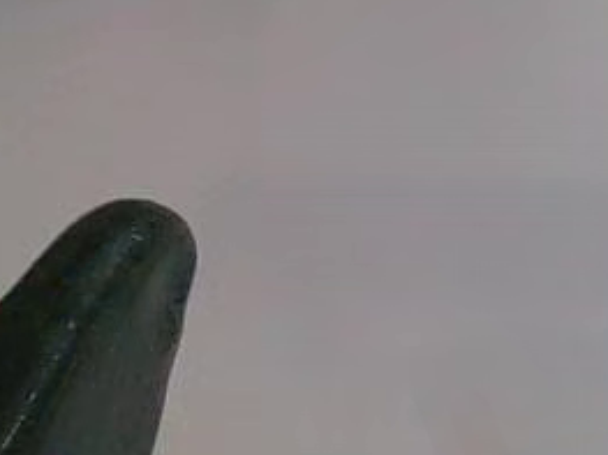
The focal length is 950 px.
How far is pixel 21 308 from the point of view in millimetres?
79

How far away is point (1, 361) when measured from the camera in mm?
73

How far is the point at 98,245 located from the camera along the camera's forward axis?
0.088m

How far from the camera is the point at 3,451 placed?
2.58 inches

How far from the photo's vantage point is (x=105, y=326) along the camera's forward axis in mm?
79

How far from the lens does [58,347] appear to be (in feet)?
0.244

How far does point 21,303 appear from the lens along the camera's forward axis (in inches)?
3.17
